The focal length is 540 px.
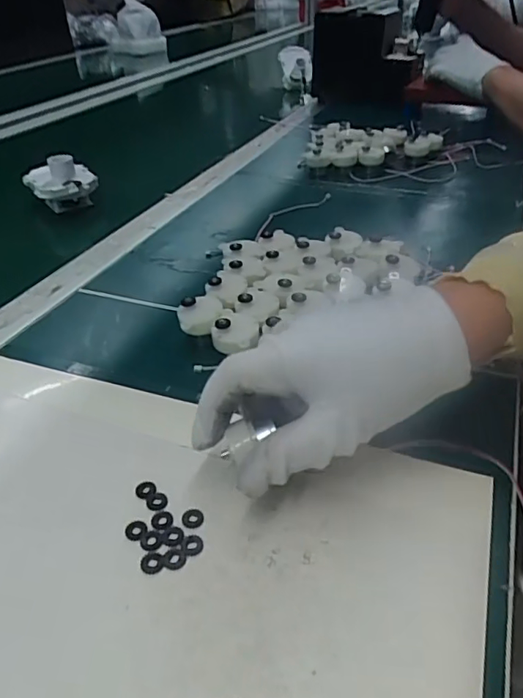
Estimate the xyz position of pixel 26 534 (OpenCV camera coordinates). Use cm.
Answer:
(-11.6, 9.1, 26.9)

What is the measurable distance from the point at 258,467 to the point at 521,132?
65.3 cm

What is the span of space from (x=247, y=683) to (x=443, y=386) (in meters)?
0.158

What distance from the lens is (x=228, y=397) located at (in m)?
0.269

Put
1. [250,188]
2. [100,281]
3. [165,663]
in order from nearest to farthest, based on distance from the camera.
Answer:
[165,663], [100,281], [250,188]

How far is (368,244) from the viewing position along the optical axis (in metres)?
0.454

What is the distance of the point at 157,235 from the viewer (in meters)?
0.544

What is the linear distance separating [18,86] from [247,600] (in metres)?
1.616

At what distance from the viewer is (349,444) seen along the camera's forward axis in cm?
26.1

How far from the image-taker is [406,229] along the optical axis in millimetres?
538

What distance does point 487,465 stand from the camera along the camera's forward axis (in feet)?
0.951

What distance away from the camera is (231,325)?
0.363m

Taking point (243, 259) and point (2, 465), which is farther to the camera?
point (243, 259)

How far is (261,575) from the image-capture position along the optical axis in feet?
0.809

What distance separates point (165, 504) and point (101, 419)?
0.267 ft

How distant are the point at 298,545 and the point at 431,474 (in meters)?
0.087

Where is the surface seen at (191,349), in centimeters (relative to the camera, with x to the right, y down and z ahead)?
(-4.9, 0.0, 38.0)

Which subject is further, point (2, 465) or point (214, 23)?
point (214, 23)

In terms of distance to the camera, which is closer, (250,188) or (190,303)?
(190,303)

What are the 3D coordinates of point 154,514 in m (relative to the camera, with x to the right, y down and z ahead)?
(-0.053, 0.083, 0.272)

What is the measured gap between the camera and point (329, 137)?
2.351ft

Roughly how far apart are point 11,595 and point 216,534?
9.4 cm

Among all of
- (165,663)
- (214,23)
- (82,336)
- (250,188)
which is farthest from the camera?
(214,23)
